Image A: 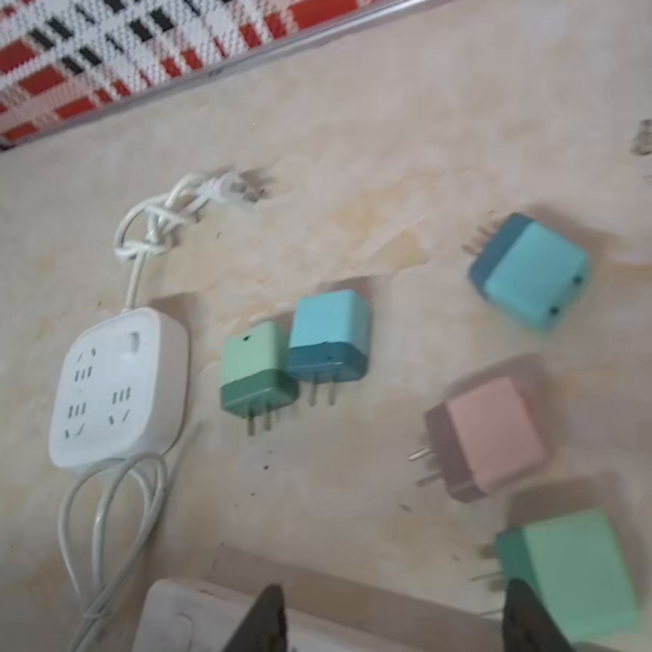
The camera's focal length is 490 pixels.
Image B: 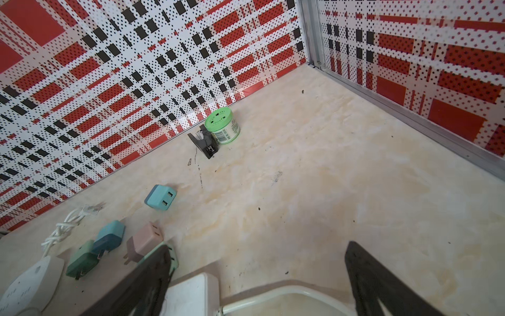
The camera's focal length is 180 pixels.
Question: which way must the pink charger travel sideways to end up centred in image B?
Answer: right

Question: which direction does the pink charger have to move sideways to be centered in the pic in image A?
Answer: left

